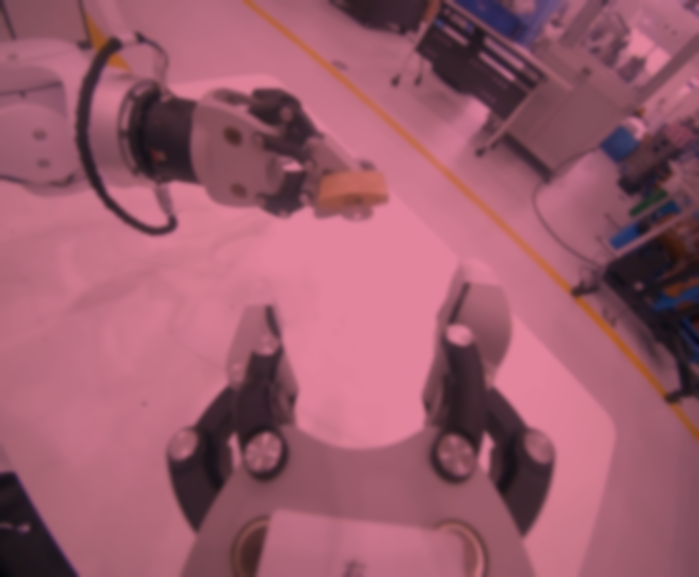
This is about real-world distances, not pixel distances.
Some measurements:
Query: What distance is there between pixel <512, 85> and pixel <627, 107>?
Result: approx 1.00 m
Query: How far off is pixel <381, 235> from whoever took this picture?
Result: Around 0.45 m.
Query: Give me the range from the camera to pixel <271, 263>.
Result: About 0.35 m.
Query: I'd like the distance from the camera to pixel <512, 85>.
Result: Somewhere near 2.07 m.
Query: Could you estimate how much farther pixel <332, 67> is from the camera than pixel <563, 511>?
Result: 2.01 m, approximately.
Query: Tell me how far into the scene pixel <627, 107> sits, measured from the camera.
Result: Its depth is about 1.99 m.
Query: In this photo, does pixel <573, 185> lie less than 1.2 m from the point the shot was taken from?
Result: No.
